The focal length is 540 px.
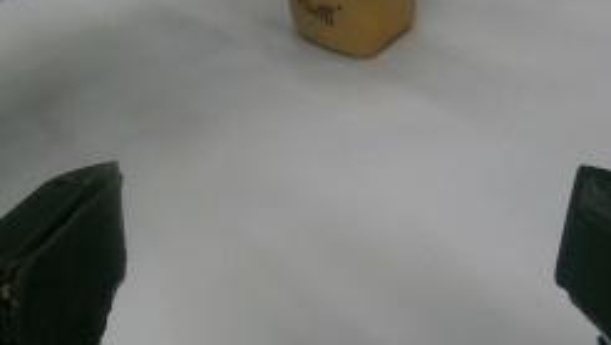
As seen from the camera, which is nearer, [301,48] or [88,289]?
[88,289]

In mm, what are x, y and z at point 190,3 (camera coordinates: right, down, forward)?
(-96, -140, 444)

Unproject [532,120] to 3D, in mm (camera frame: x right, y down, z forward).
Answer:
(122, -28, 294)

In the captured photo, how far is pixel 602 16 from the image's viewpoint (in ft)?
1.136

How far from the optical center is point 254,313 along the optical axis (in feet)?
0.790

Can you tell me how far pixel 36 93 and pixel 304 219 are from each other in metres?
0.245

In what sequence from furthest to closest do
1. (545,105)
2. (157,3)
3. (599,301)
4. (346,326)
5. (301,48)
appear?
(157,3) → (301,48) → (545,105) → (346,326) → (599,301)

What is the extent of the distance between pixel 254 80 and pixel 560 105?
0.605 feet

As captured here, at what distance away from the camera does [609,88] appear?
0.987 ft

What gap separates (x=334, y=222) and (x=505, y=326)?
0.090 m

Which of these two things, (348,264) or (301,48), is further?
(301,48)

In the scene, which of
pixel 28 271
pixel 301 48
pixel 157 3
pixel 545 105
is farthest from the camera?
pixel 157 3

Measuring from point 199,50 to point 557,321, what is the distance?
0.291 metres

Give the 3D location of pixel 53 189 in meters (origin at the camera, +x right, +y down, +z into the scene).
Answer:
(-0.038, 0.003, 0.081)

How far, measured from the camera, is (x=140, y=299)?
0.838 feet

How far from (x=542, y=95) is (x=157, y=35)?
280 millimetres

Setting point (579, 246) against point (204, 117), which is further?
point (204, 117)

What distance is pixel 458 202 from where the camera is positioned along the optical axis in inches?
10.42

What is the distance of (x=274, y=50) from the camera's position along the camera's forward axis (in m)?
0.378

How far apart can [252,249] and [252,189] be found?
39 mm

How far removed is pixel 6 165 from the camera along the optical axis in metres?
0.339

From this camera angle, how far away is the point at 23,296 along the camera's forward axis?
0.063 meters

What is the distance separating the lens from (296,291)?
0.805 ft
